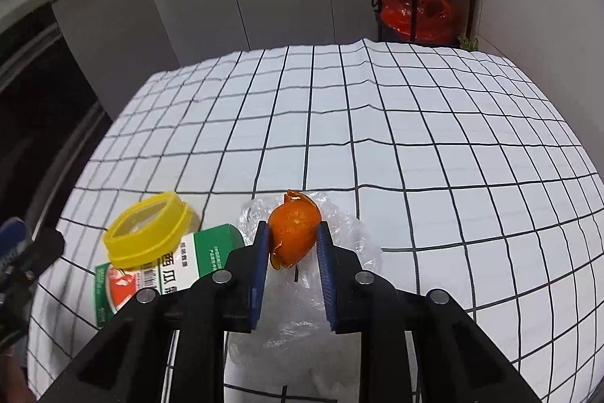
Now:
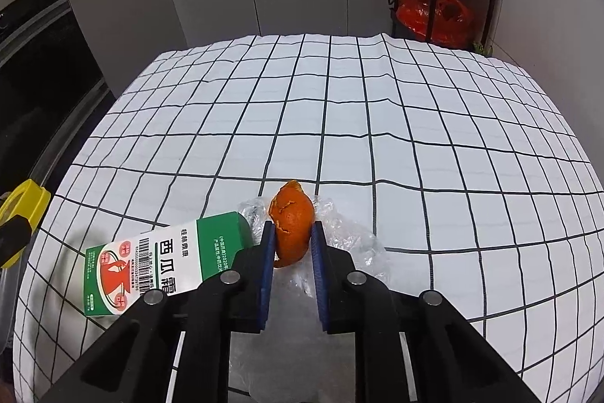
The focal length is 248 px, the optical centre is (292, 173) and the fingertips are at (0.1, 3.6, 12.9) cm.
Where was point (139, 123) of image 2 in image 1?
[136, 146]
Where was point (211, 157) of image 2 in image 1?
[205, 174]
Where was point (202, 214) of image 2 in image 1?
[199, 228]
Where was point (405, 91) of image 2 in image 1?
[386, 95]
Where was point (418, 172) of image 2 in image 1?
[400, 174]
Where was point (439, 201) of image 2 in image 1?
[422, 200]
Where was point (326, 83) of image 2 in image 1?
[310, 94]
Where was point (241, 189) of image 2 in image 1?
[234, 203]
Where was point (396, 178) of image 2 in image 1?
[378, 181]
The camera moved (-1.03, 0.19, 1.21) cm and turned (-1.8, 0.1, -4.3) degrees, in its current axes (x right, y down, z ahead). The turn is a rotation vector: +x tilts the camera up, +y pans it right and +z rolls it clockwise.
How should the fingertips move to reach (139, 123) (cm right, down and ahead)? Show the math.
In image 1: (136, 146)
Lens distortion: too large to triangulate
Depth ≈ 24.6 cm
Right of the camera ≈ -17.9 cm
Down from the camera ≈ -5.9 cm
From the fingertips = (right, down, depth) - fingertips = (-17.9, -5.9, 24.6) - (0.1, 3.6, 12.9) = (-18.0, -9.5, 11.7) cm
Between the fingers? no
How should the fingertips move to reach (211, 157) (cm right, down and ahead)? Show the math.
In image 1: (205, 174)
Lens distortion: small
Corrected for the turn = (205, 174) rotated by (1.8, -0.1, 4.3) degrees = (205, 160)
Shift in x = 205 - 211 = -6 px, too small to triangulate
Depth ≈ 19.8 cm
Right of the camera ≈ -6.7 cm
Down from the camera ≈ -1.4 cm
From the fingertips = (right, down, depth) - fingertips = (-6.7, -1.4, 19.8) - (0.1, 3.6, 12.9) = (-6.8, -5.0, 6.9) cm
Between the fingers? no
